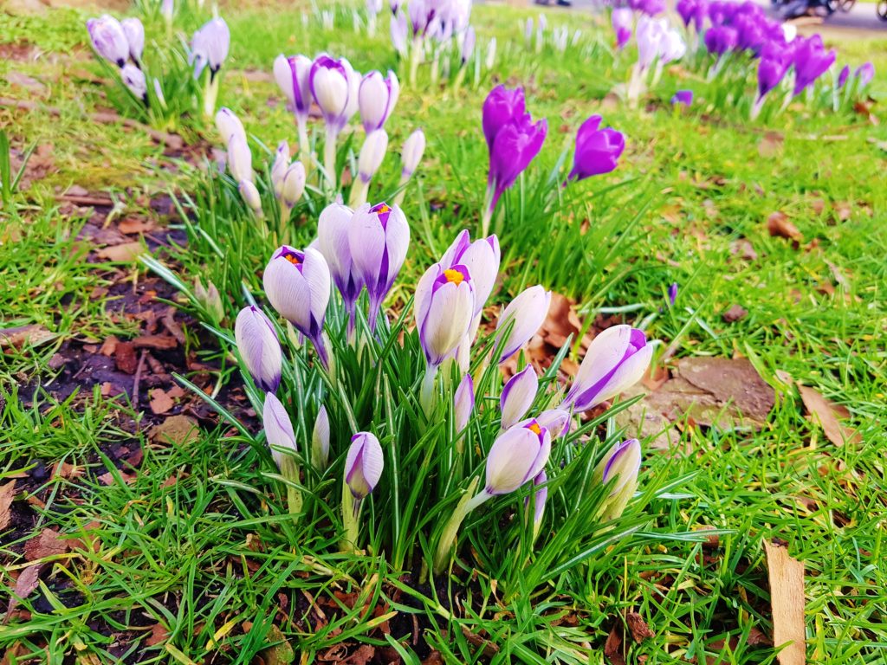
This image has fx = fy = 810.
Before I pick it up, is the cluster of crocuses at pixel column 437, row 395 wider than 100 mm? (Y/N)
Y

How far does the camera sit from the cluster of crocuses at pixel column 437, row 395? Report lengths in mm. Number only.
306

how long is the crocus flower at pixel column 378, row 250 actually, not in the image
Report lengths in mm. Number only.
46

